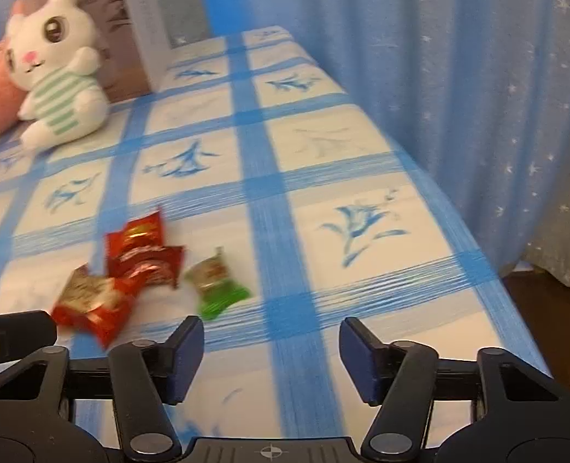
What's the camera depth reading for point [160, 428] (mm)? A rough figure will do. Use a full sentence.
In this image, the depth of point [160, 428] is roughly 61 mm.
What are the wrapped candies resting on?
a blue and white tablecloth
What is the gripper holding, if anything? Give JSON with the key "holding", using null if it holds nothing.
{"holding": null}
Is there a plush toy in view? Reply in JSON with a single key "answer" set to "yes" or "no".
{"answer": "yes"}
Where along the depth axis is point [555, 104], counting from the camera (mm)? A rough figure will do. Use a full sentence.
The distance between the lens and point [555, 104] is 651 mm.
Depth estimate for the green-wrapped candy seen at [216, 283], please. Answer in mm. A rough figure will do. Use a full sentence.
The depth of the green-wrapped candy seen at [216, 283] is 224 mm.
